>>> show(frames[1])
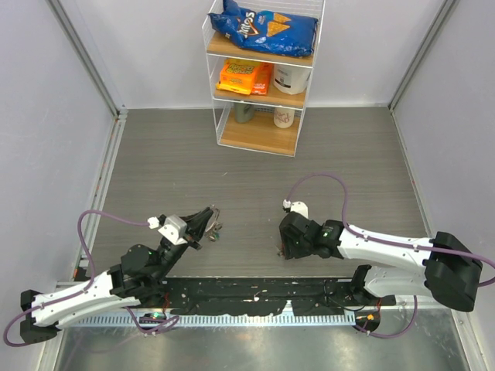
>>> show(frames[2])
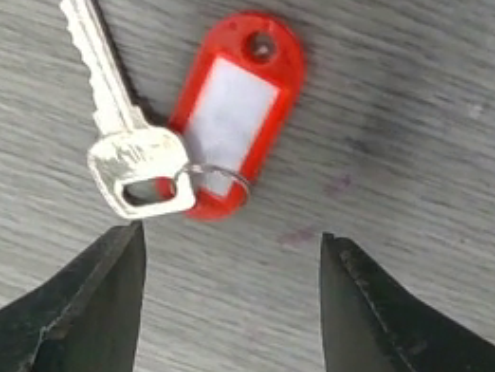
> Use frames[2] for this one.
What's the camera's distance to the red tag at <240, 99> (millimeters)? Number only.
153
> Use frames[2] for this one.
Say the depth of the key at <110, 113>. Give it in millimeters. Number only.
160
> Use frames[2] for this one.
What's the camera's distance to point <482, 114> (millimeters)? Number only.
150
